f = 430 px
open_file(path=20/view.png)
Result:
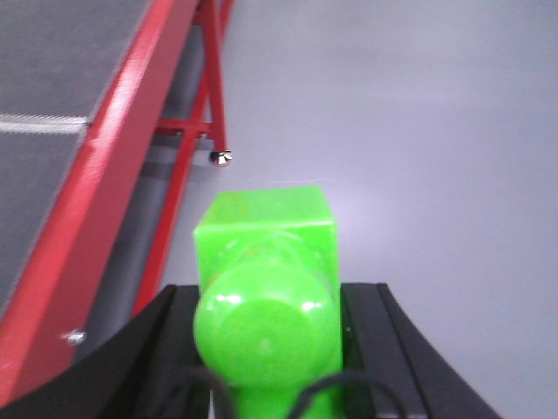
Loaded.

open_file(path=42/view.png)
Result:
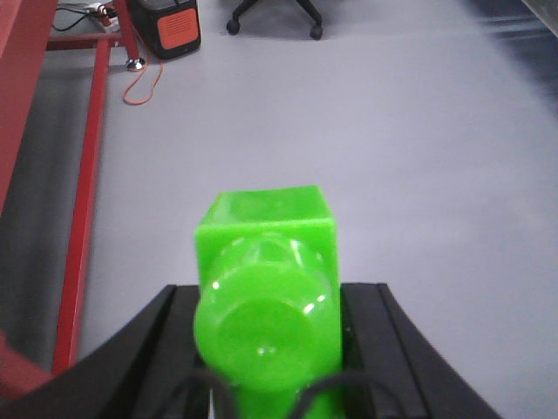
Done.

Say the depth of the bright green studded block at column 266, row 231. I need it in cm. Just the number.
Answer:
10
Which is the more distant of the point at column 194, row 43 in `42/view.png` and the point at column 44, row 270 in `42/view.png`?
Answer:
point at column 194, row 43 in `42/view.png`
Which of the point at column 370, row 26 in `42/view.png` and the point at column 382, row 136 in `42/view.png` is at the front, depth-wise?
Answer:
point at column 382, row 136 in `42/view.png`
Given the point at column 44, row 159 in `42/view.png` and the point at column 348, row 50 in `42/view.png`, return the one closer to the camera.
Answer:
point at column 44, row 159 in `42/view.png`
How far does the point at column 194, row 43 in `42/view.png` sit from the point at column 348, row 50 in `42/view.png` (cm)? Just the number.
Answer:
66
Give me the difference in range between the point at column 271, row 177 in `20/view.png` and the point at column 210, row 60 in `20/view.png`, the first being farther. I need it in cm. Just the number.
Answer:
31
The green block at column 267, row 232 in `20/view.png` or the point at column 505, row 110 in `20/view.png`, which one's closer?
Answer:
green block at column 267, row 232 in `20/view.png`
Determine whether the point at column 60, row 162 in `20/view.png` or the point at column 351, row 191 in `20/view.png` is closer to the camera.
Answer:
point at column 60, row 162 in `20/view.png`
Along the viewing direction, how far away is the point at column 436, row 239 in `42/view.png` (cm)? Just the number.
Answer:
134
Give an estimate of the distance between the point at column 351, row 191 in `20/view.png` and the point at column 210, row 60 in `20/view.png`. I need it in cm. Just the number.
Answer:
63
